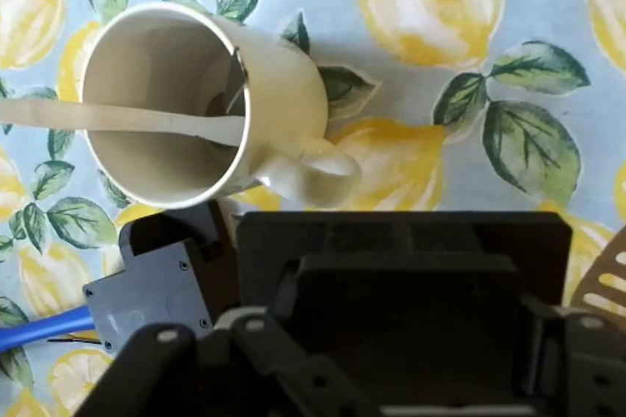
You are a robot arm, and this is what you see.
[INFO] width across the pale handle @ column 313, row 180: 4.1 centimetres.
